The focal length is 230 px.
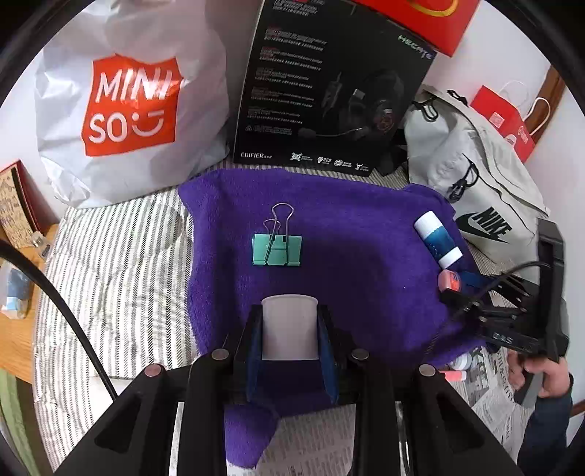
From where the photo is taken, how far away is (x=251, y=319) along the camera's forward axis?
0.330ft

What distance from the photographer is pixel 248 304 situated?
0.569 feet

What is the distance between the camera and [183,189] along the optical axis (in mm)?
192

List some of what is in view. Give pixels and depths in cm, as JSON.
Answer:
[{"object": "headset box", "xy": [329, 91], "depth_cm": 20.0}, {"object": "open purple towel", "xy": [358, 264], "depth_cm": 22.1}, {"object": "Miniso bag", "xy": [128, 109], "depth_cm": 10.5}, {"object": "green binder clip", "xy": [276, 249], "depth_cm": 19.1}]

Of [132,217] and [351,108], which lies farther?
[351,108]

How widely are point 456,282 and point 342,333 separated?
0.222 meters

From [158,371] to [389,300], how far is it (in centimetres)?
20.6

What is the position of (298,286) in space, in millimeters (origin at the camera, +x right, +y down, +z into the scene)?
(9, 27, 193)

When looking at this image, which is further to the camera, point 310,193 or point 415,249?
point 415,249

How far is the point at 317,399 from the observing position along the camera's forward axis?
0.119 m

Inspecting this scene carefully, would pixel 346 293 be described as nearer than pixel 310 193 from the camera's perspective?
Yes

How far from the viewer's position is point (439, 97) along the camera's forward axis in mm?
220

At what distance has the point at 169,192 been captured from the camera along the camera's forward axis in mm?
222

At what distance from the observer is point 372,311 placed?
195 millimetres

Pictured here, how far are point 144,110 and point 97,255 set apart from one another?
143 mm

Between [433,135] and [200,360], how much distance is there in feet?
1.267

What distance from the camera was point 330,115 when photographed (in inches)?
8.98

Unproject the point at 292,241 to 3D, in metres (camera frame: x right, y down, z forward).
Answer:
(0.003, -0.011, 0.194)
